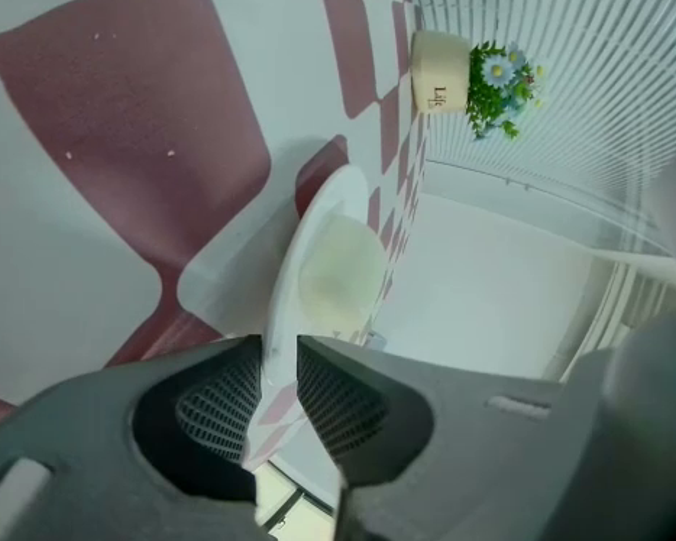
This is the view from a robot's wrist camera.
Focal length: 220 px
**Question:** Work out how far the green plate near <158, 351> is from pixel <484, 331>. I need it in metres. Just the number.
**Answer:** Green plate not visible

**Question:** In terms of distance to the camera, which is greater: pixel <421, 314> or pixel <440, 129>?
**Answer:** pixel <421, 314>

